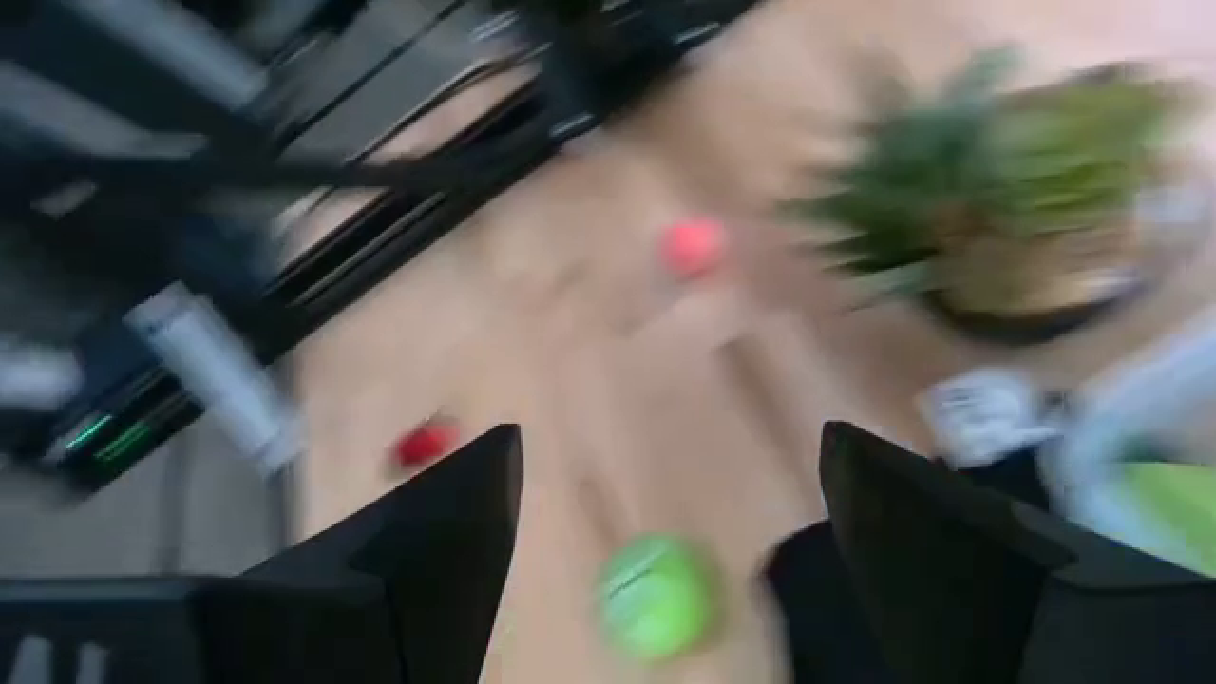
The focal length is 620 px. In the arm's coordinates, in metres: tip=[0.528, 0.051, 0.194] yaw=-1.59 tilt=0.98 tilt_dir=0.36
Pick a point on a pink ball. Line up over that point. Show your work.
Pink ball: at (694, 238)
Where the gripper would land: (870, 593)
Error right in the image ≈ -0.056 m
Error up in the image ≈ 0.190 m
Image right, in the arm's axes = (cos(yaw), sin(yaw)) = (cos(-1.59), sin(-1.59)) = (-0.019, -1.000)
Image up, in the arm's axes = (-sin(yaw), cos(yaw)) = (1.000, -0.019)
Move = error right × image right + error up × image up = -0.056 × (-0.019, -1.000) + 0.190 × (1.000, -0.019) = (0.191, 0.052) m
Goal = tip + move = (0.528, 0.051) + (0.191, 0.052) = (0.719, 0.103) m
Length of the move = √(0.191² + 0.052²) = 0.198 m
Lined up before moving (within 0.02 m)? 0.198 ≥ 0.02, so no
